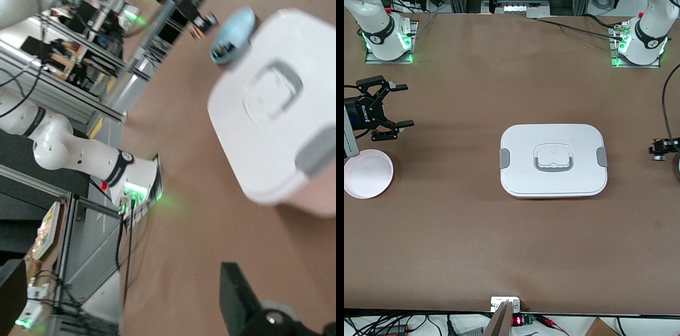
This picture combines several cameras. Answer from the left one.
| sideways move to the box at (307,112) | Right by 22.3 centimeters. |
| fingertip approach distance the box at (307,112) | 27.4 centimeters. |
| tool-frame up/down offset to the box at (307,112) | Up by 7.5 centimeters. |
